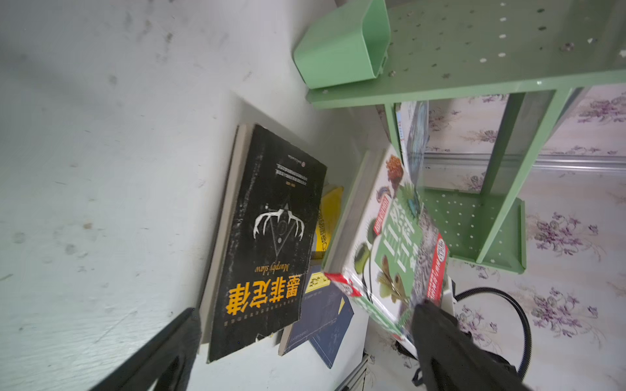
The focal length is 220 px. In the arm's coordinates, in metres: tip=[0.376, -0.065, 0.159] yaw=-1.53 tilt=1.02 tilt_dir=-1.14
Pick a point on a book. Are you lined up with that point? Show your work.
Book: at (275, 183)
Where the gripper would land if lowered vertically: (154, 244)
Offset right in the image ≈ 0.114 m
Offset up in the image ≈ 0.037 m
Image right, in the arm's axes = (cos(yaw), sin(yaw)) = (cos(-1.53), sin(-1.53)) = (0.041, -0.999)
Image up, in the arm's axes = (-sin(yaw), cos(yaw)) = (0.999, 0.041)
Move = offset right * image right + offset up * image up = 0.114 * (0.041, -0.999) + 0.037 * (0.999, 0.041) = (0.042, -0.112) m
Goal = tip + move = (0.376, -0.065) + (0.042, -0.112) = (0.418, -0.177) m
Distance to move = sqrt(0.042^2 + (-0.112)^2) = 0.120 m
Lined up (within 0.02 m)? 0.120 >= 0.02, so no
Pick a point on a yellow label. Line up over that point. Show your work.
Yellow label: at (318, 281)
Where the gripper would land if lowered vertically: (154, 244)
Offset right in the image ≈ 0.218 m
Offset up in the image ≈ -0.124 m
Image right, in the arm's axes = (cos(yaw), sin(yaw)) = (cos(-1.53), sin(-1.53)) = (0.041, -0.999)
Image up, in the arm's axes = (-sin(yaw), cos(yaw)) = (0.999, 0.041)
Move = offset right * image right + offset up * image up = 0.218 * (0.041, -0.999) + (-0.124) * (0.999, 0.041) = (-0.115, -0.223) m
Goal = tip + move = (0.376, -0.065) + (-0.115, -0.223) = (0.261, -0.288) m
Distance to move = sqrt((-0.115)^2 + (-0.223)^2) = 0.251 m
Already lined up (within 0.02 m)? 0.251 >= 0.02, so no
